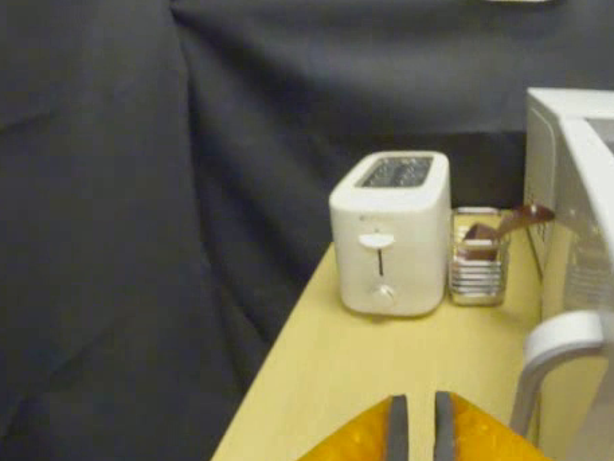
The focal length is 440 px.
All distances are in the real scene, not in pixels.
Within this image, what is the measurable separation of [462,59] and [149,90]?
1.856ft

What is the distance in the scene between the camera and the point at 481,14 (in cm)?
62.6

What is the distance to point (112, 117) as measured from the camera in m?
0.65

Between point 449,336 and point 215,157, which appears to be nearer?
point 449,336

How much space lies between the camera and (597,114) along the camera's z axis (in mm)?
377

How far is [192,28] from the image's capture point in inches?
29.33

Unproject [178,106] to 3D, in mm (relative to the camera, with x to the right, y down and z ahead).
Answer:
(-260, -262, 777)

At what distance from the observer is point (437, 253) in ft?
1.59

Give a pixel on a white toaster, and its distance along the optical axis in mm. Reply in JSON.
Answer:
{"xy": [388, 229], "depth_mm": 472}

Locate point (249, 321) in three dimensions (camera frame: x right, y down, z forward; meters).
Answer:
(-0.151, 0.255, 1.049)

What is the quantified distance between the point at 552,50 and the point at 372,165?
43.3cm

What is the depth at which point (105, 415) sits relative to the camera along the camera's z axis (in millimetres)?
665

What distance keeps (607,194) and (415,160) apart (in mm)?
409

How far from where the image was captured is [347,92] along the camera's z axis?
741 millimetres

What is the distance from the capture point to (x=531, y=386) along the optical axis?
0.20 m

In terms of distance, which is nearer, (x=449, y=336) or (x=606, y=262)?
(x=606, y=262)

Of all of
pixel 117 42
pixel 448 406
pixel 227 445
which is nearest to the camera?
pixel 448 406

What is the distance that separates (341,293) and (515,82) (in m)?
0.52

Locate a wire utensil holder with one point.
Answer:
[478, 262]

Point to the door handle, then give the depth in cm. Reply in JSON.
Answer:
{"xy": [547, 362], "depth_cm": 18.1}
